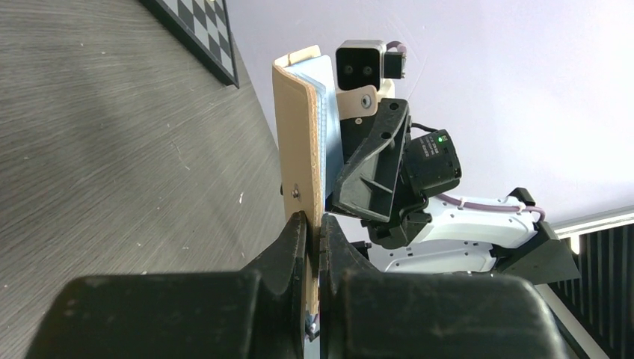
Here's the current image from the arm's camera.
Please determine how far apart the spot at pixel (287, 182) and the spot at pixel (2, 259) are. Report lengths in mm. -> 167 millimetres.
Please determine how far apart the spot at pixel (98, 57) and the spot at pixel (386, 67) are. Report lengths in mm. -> 258 millimetres.
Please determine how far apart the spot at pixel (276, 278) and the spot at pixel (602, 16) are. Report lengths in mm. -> 890 millimetres.
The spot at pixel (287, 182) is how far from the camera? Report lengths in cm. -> 14.7 centimetres.
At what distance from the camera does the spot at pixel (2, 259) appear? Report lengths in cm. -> 17.6 centimetres.
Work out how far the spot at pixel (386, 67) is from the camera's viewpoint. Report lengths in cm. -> 29.1 centimetres.
